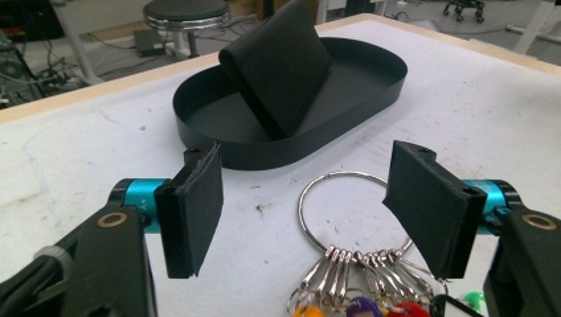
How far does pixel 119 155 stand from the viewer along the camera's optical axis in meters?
0.26

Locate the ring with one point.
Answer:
(343, 210)

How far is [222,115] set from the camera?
306 millimetres

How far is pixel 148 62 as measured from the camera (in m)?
1.85

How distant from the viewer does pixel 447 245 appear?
0.07 metres

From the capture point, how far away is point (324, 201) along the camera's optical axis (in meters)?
0.22

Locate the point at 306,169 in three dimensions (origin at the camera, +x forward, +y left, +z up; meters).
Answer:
(0.250, -0.022, -0.010)

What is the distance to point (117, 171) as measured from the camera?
24.1cm

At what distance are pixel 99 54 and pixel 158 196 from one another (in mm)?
2314

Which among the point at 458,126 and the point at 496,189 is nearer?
the point at 496,189

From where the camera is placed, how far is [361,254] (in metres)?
0.19

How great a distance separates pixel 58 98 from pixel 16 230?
223 mm

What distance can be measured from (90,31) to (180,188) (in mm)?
1785

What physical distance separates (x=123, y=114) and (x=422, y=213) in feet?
1.02

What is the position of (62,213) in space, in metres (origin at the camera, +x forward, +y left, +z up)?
(0.207, 0.158, -0.040)

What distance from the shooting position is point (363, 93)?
35.9 cm

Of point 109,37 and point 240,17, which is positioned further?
point 240,17

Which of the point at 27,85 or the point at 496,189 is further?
the point at 27,85
